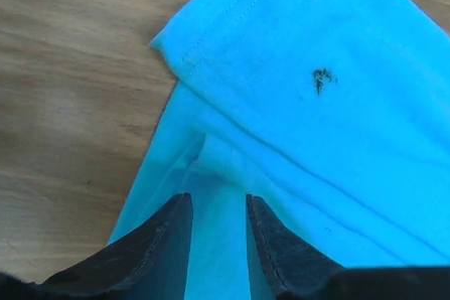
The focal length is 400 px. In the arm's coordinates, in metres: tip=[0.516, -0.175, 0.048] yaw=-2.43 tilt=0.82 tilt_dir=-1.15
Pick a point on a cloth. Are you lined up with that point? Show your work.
Cloth: at (323, 100)
Where the gripper would land if it went straight down: (203, 192)
Offset right in the picture ~ 0.056 m
Offset up in the picture ~ 0.040 m
Picture right, in the arm's axes = (cos(yaw), sin(yaw)) = (cos(-2.43), sin(-2.43)) = (-0.757, -0.653)
Picture up, in the arm's axes = (-sin(yaw), cos(yaw)) = (0.653, -0.757)
Move = offset right * picture right + offset up * picture up = 0.056 * (-0.757, -0.653) + 0.040 * (0.653, -0.757) = (-0.016, -0.067) m
Goal = tip + move = (0.516, -0.175) + (-0.016, -0.067) = (0.500, -0.242) m
Length of the move = sqrt((-0.016)**2 + (-0.067)**2) = 0.069 m
Lined up (within 0.02 m)? 0.069 >= 0.02, so no
